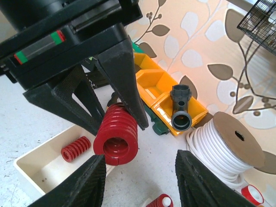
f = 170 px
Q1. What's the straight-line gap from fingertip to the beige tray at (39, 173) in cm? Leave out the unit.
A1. 27.0

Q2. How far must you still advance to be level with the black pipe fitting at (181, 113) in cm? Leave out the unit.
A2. 33.2

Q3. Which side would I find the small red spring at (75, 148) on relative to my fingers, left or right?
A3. left

